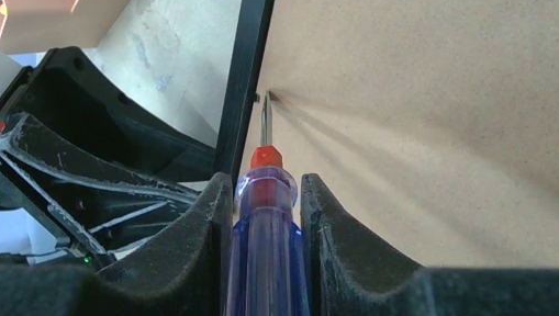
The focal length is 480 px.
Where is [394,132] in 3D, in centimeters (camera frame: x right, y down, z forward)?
(4.5, -1.0, 18.8)

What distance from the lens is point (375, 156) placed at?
0.197 metres

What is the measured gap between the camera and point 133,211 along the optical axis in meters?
0.269

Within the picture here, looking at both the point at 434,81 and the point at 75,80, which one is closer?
the point at 434,81

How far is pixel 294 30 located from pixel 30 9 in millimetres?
238

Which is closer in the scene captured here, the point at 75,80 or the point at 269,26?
the point at 269,26

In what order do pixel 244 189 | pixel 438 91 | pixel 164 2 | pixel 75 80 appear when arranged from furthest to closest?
pixel 164 2 → pixel 75 80 → pixel 438 91 → pixel 244 189

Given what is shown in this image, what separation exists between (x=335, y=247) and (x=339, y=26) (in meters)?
0.131

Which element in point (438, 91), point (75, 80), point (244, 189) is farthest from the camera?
point (75, 80)

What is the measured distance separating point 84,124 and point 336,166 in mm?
154

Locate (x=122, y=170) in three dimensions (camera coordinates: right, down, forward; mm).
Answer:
(-84, 6, 253)

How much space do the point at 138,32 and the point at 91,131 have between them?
128mm

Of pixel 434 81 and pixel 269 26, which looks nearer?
pixel 434 81

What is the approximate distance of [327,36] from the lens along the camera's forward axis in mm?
204

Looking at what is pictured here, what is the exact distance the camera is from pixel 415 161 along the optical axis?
0.602ft

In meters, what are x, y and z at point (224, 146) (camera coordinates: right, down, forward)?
(-0.031, -0.007, 0.271)

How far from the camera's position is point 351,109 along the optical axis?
202 mm

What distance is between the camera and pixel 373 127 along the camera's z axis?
0.640 feet

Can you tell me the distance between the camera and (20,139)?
22.3 cm

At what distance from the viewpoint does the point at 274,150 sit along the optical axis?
15.9cm

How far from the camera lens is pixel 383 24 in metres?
0.181

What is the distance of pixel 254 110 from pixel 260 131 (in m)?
0.012

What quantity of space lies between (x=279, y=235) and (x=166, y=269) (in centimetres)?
4.9
